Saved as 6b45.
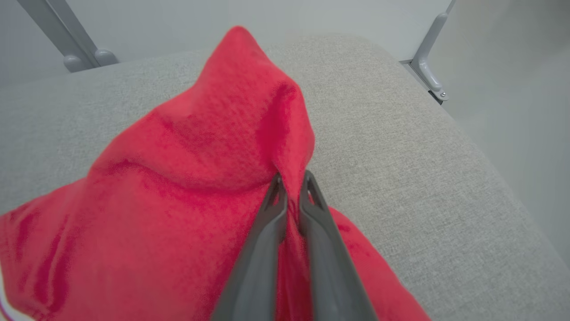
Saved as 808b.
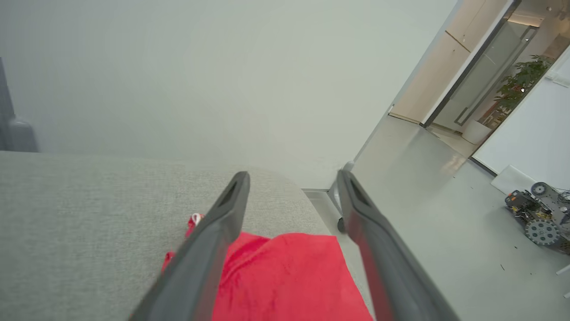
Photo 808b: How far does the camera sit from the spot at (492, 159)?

2738 mm

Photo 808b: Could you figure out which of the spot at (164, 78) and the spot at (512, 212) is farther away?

The spot at (512, 212)

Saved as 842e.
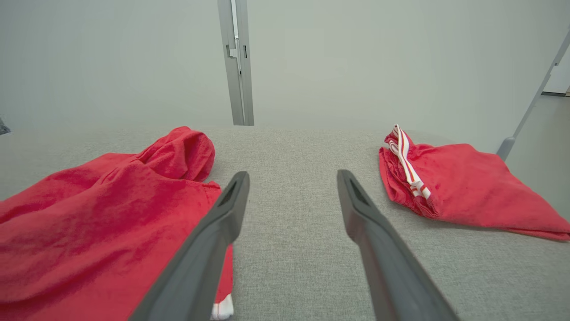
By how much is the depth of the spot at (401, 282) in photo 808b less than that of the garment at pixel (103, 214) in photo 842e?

141 mm

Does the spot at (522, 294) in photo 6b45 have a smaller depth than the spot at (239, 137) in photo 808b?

Yes

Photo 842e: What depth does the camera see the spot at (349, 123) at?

780 mm

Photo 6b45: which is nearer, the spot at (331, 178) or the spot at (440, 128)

The spot at (331, 178)

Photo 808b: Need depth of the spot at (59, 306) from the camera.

152 mm

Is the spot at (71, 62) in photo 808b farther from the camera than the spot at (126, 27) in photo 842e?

No

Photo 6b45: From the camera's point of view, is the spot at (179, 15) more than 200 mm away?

Yes

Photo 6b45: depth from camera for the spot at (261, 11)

523 mm

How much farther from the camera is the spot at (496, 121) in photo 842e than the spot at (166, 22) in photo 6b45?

273 mm

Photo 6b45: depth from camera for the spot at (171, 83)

249 mm

